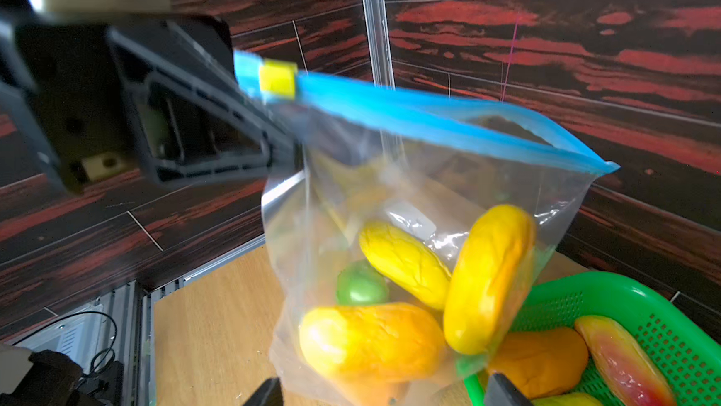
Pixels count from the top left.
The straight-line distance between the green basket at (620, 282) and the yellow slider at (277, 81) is 44 centimeters.
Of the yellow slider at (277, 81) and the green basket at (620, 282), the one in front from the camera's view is the yellow slider.
